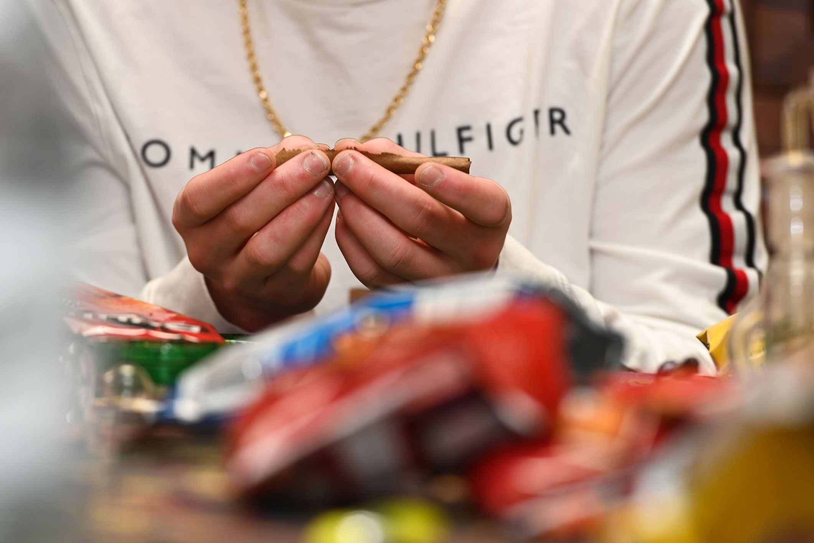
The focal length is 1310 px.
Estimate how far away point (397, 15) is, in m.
1.062
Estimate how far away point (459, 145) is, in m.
1.027
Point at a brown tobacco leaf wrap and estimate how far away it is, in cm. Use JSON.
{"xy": [386, 160], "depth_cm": 71.4}
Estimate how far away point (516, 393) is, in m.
0.346
